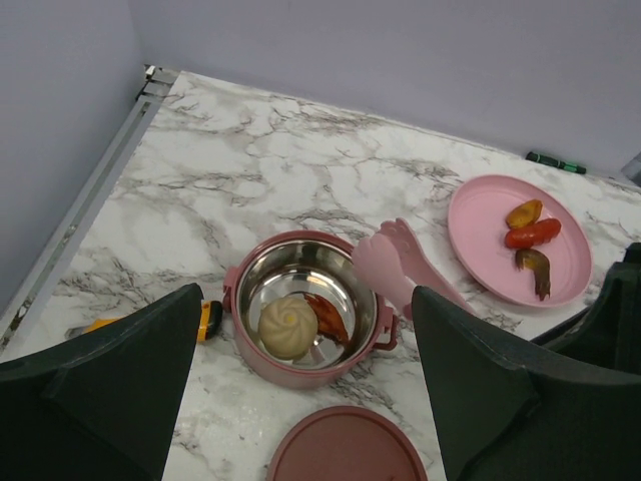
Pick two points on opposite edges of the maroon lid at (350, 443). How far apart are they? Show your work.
Physical span ≈ 12.1 cm
Opposite edges: (280, 443), (410, 443)
Span in the image = 410 - 280 = 130 px
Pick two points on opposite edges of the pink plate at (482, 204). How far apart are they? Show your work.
Physical span ≈ 19.9 cm
Opposite edges: (462, 185), (575, 298)
Span in the image = sqrt((575 - 462)^2 + (298 - 185)^2) = 160 px
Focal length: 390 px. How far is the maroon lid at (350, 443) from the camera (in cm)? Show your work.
Depth = focal length * physical span / span in the image = 390 * 12.1 / 130 = 36.3 cm
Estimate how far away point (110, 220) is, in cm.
44.2
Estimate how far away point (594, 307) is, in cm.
19.4
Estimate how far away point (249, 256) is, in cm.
37.7
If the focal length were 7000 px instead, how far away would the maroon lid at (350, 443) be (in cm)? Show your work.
Depth = focal length * physical span / span in the image = 7000 * 12.1 / 130 = 651.5 cm
